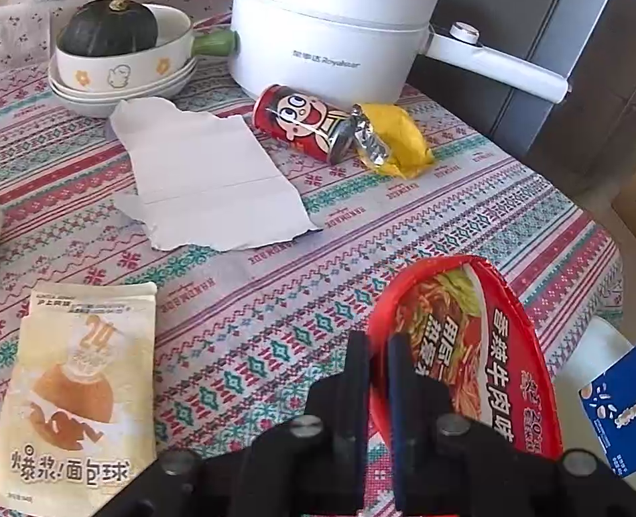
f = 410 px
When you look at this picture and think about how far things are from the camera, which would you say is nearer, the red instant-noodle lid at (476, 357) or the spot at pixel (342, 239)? the red instant-noodle lid at (476, 357)
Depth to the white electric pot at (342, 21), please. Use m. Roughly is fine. 0.33 m
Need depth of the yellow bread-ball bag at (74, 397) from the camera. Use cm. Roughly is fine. 18 cm
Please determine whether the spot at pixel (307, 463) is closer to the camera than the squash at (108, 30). yep
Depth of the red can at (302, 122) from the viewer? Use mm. 343 mm
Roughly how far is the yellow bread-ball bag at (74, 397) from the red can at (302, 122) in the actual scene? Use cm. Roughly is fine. 27 cm
